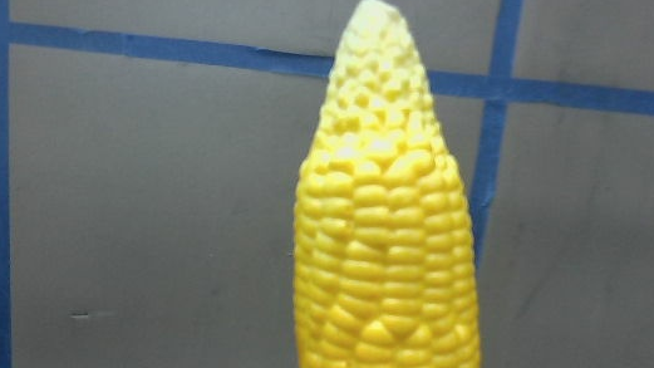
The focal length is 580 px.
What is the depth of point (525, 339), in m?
0.281
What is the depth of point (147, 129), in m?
0.281
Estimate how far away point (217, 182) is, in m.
0.282
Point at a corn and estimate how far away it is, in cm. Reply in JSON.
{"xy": [384, 280], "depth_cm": 12.1}
